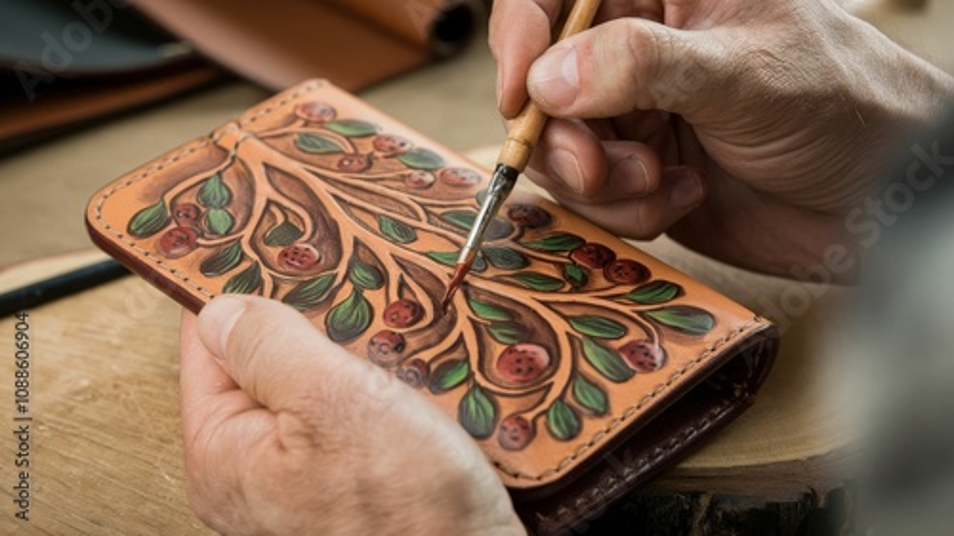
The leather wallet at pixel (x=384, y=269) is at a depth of 49cm.
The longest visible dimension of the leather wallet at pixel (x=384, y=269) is 17cm.
